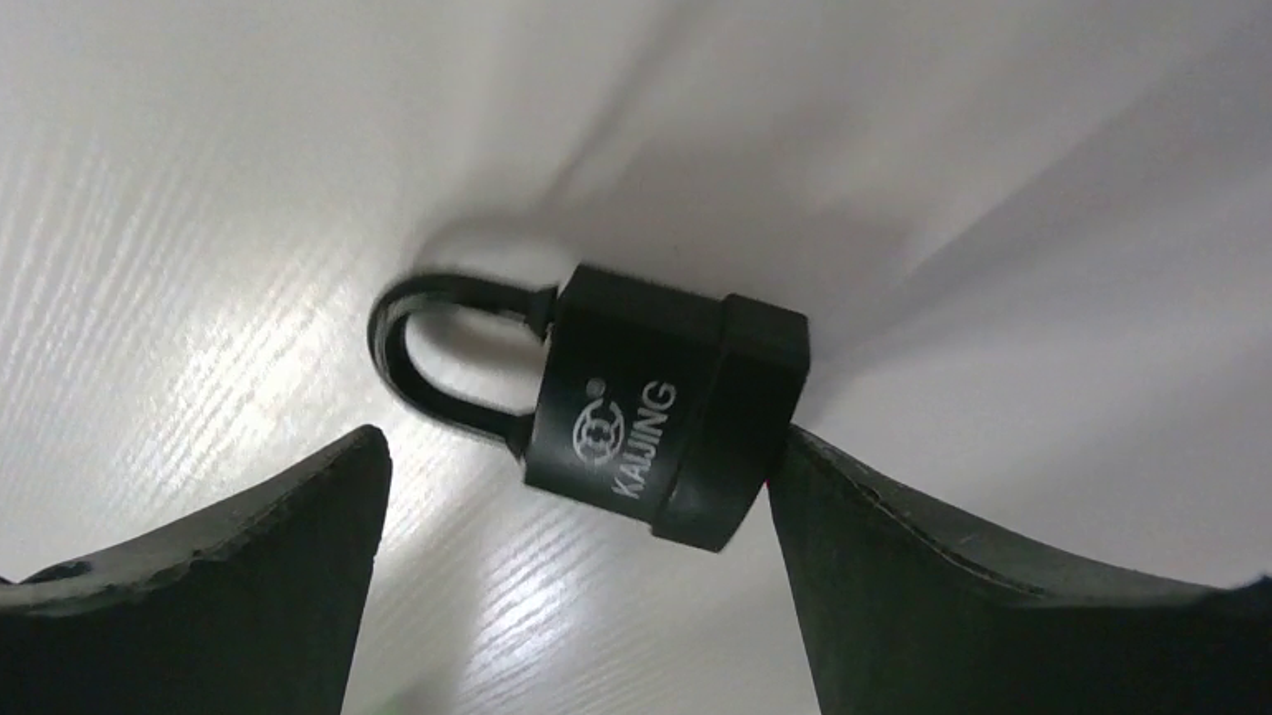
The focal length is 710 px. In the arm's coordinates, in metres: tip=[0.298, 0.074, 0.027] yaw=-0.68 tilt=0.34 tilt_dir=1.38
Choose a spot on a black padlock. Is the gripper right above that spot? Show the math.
Black padlock: at (651, 433)
Where the gripper would land: (574, 436)
Offset right in the picture ≈ 0.016 m
Offset up in the picture ≈ 0.004 m
Picture right, in the arm's axes = (cos(yaw), sin(yaw)) = (cos(-0.68), sin(-0.68)) = (0.778, -0.629)
Picture up, in the arm's axes = (-sin(yaw), cos(yaw)) = (0.629, 0.778)
Move = offset right · picture right + offset up · picture up = 0.016 · (0.778, -0.629) + 0.004 · (0.629, 0.778) = (0.015, -0.007) m
New position = tip + move = (0.298, 0.074) + (0.015, -0.007) = (0.313, 0.067) m
Length of the move = √(0.015² + (-0.007)²) = 0.017 m
Lined up (within 0.02 m)? 0.017 < 0.02, so yes
